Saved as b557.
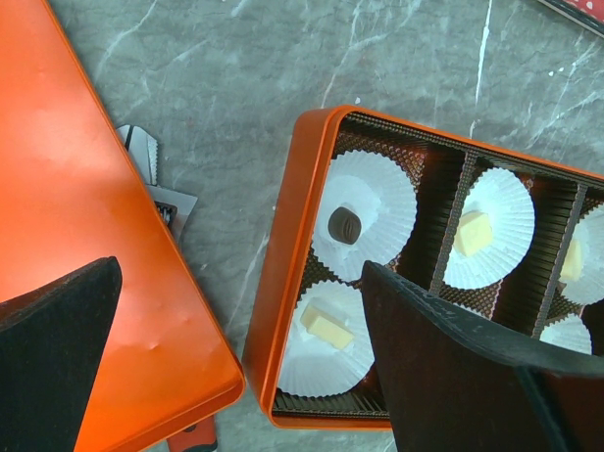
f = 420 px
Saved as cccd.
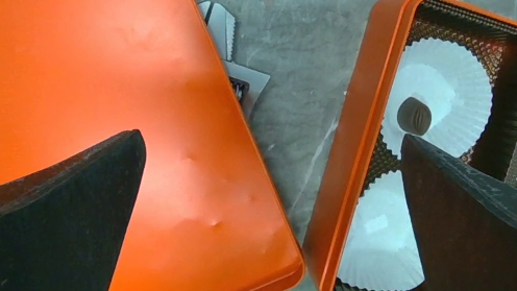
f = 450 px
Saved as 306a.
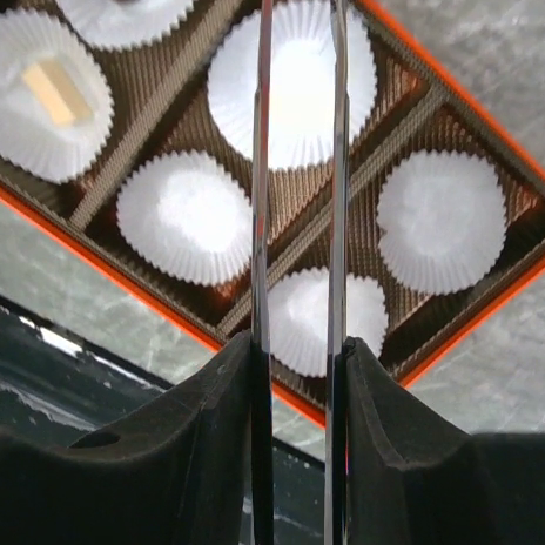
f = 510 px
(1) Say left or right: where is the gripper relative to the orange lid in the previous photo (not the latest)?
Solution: right
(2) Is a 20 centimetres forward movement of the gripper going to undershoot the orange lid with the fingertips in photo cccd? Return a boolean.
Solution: false
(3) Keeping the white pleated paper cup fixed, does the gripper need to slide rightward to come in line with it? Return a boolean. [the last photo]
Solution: false
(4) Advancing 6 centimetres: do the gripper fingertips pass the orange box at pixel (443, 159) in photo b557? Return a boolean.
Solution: false
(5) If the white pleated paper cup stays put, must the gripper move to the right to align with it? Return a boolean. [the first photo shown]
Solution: true
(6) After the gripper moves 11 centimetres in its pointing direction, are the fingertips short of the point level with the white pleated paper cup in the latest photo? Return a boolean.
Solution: true
